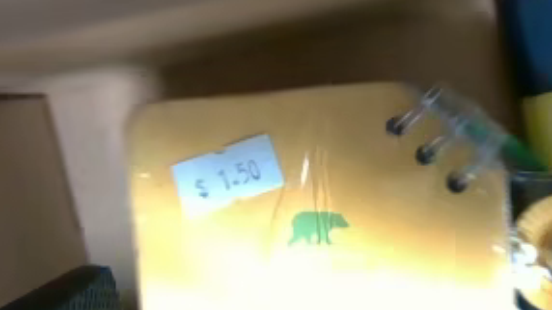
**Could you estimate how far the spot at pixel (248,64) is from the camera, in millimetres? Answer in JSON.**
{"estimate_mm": 193}

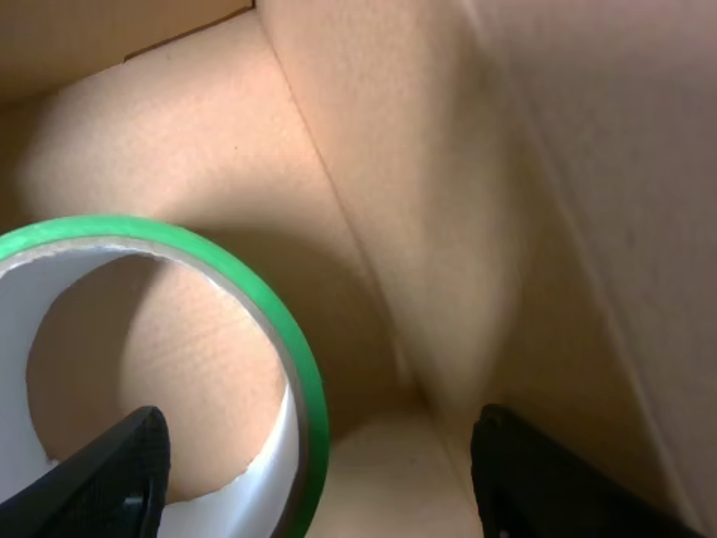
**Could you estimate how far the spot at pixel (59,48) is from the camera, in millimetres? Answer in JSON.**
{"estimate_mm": 113}

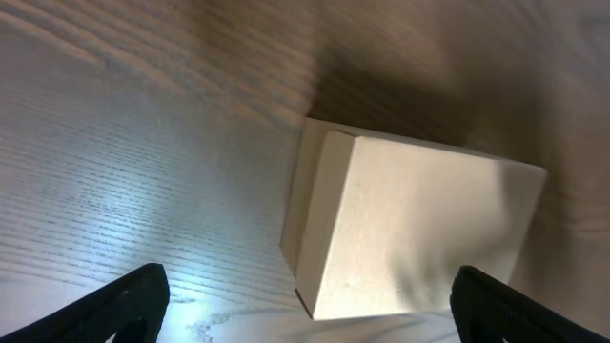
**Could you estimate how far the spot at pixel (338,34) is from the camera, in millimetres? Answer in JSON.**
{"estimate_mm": 273}

